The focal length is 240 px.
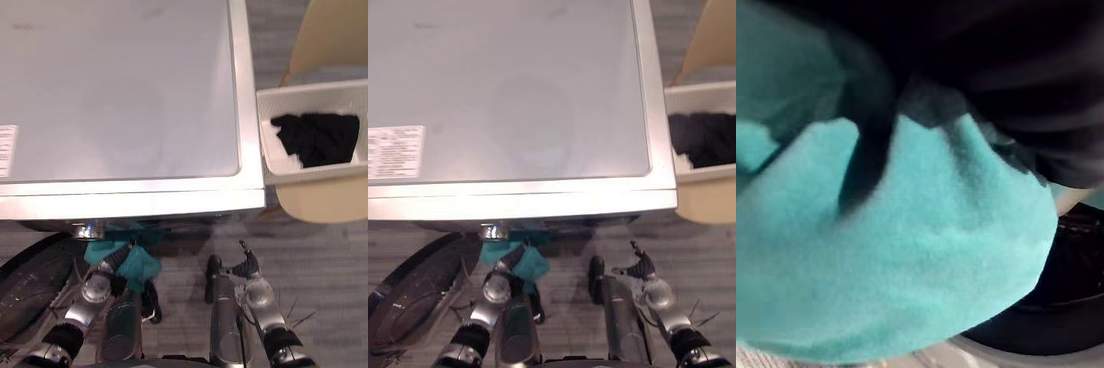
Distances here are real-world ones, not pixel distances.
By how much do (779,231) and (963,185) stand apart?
0.151 feet

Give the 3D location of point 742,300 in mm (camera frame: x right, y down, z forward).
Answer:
(-48, 32, 71)

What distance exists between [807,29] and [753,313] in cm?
7.6

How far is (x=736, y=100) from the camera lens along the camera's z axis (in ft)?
0.192

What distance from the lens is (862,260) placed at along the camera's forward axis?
0.201 feet

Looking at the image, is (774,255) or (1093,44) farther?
(774,255)

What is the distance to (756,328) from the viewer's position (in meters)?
0.078

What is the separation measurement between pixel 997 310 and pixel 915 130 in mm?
63

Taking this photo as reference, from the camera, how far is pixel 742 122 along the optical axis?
59 mm

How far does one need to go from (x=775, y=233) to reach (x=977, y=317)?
2.44 inches

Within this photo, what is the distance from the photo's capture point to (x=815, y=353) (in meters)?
0.082

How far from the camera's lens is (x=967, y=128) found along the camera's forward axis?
64 millimetres

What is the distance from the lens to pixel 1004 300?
7.4 cm

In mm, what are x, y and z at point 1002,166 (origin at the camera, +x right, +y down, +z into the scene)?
(22, -5, 64)

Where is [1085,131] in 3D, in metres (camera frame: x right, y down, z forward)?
(0.043, -0.014, 0.060)

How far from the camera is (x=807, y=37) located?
0.190ft

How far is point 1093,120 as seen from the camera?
0.058 meters

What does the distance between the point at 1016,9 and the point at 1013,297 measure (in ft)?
0.251
